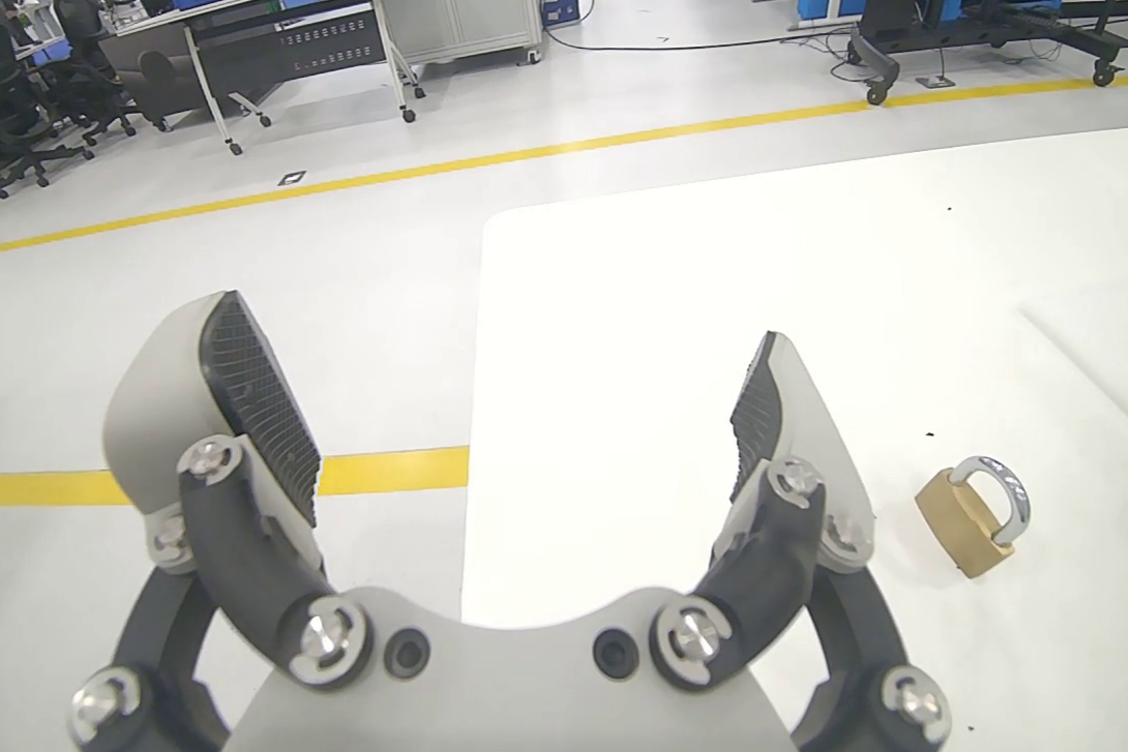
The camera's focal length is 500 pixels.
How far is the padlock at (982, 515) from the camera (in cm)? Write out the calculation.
True size ~ 4.6 cm
Opposite edges: (950, 468), (1009, 555)
Size in the image = sqrt((1009 - 950)**2 + (555 - 468)**2) = 105 px
Distance from the camera = focal length * true size / size in the image = 500 * 4.6 / 105 = 21.9 cm
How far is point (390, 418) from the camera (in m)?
1.281
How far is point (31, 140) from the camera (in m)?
3.230
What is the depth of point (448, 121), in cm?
257.3
